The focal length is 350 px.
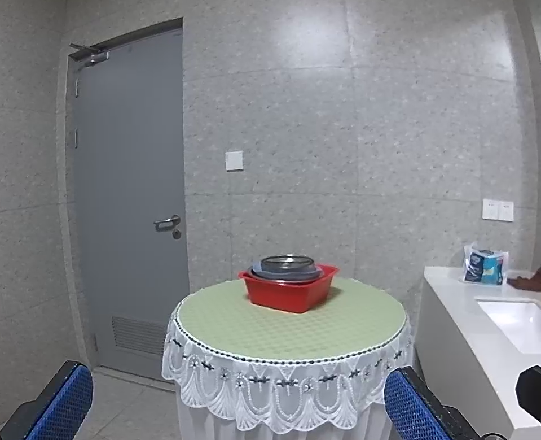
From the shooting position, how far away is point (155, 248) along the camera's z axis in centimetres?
179.3

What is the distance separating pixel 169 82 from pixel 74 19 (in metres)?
0.96

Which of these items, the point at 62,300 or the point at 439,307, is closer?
the point at 439,307

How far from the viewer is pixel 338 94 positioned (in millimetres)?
1560

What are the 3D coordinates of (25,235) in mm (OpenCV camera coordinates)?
(-1390, 63, 1652)

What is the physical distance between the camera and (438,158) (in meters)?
1.49

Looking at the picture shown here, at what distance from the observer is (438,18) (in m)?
1.44

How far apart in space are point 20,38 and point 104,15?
548mm

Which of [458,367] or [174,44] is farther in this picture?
[174,44]

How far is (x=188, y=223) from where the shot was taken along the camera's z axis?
171.9 cm

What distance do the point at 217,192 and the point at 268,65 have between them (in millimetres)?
679

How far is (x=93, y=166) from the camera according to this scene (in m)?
1.84

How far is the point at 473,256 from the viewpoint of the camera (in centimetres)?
141.0

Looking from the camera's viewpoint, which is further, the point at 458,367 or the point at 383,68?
the point at 383,68

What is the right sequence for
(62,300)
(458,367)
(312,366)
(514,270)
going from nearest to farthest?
(312,366), (458,367), (514,270), (62,300)

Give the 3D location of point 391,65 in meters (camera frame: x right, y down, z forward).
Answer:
(0.593, -0.741, 1.508)

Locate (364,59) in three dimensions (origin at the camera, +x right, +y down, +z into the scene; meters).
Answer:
(0.465, -0.774, 1.529)

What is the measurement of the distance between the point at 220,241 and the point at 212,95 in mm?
731

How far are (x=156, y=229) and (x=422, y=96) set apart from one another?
59.08 inches

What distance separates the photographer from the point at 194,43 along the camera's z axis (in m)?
1.67

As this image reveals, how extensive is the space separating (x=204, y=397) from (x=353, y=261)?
1.09 m

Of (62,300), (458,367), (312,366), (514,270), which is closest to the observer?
(312,366)

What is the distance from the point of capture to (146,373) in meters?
1.87
